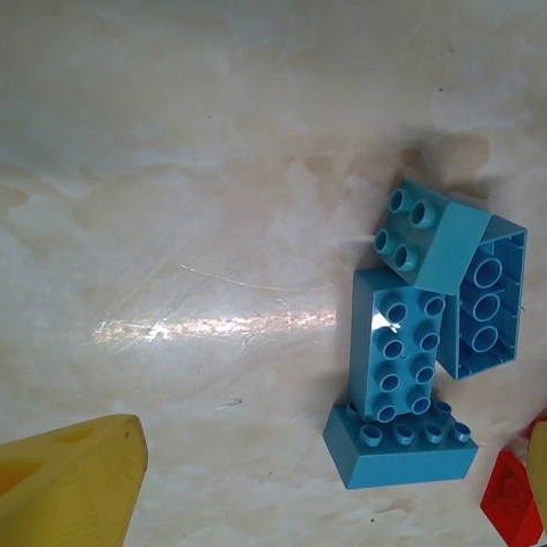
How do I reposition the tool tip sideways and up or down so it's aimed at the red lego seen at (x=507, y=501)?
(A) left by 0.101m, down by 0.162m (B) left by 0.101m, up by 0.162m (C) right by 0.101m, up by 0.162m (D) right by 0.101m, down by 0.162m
D

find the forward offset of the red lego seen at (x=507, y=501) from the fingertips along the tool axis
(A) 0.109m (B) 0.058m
A

